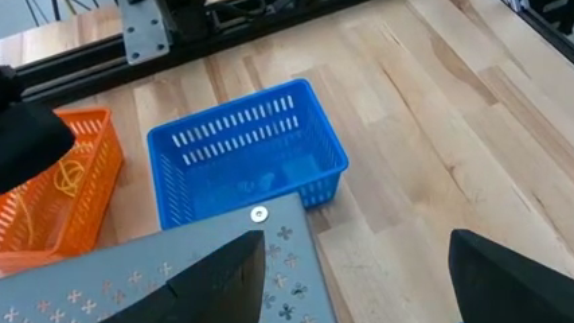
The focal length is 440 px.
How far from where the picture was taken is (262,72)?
0.507 m

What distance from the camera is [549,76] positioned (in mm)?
431

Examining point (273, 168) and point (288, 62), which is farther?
point (288, 62)

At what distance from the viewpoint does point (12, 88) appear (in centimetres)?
32.8

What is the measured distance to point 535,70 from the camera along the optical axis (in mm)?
438

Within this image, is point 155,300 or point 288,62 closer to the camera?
point 155,300

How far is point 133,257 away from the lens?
23.2 cm

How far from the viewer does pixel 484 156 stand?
38.8 centimetres

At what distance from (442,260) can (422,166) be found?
0.093 metres

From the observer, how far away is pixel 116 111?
510 millimetres

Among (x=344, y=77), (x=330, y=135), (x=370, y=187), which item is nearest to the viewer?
(x=330, y=135)

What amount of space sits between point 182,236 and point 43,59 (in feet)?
1.416

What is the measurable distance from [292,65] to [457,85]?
18.5 centimetres

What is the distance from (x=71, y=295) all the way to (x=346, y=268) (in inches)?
7.89

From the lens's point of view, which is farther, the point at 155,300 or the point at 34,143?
the point at 34,143

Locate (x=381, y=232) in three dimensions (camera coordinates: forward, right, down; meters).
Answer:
(0.363, 0.080, 0.060)

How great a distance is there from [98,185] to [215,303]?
37.5cm

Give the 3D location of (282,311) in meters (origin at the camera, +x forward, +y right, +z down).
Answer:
(0.201, -0.001, 0.070)

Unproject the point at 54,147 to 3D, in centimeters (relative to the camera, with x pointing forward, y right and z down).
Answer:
(30.2, -15.4, -0.9)

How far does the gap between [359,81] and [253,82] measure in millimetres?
120

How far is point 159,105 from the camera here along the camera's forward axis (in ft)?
1.651

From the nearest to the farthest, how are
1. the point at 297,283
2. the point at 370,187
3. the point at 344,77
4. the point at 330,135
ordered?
1. the point at 297,283
2. the point at 330,135
3. the point at 370,187
4. the point at 344,77

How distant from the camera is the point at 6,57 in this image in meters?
0.606
